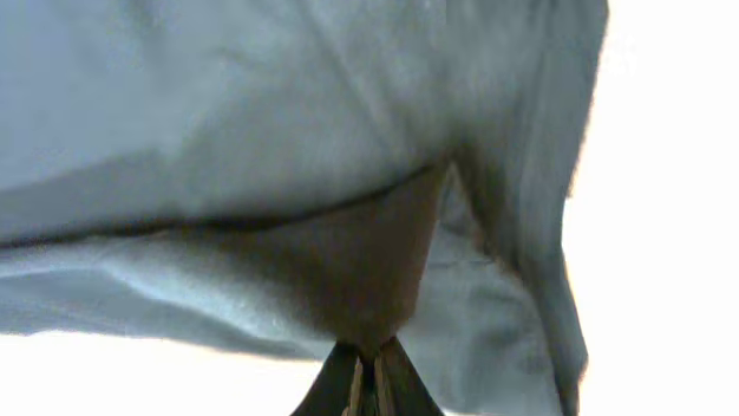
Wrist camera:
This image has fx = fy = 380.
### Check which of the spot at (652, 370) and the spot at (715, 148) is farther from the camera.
My answer is the spot at (652, 370).

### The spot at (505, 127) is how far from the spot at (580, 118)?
I get 0.032 metres.

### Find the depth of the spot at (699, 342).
About 0.196 metres from the camera.

